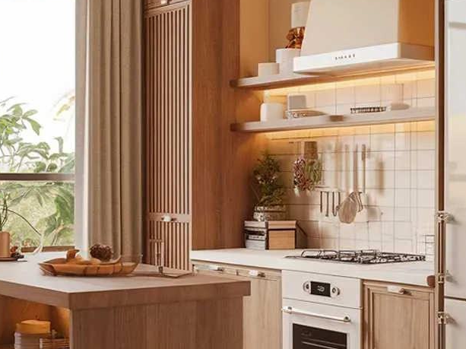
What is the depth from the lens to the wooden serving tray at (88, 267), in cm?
379.3
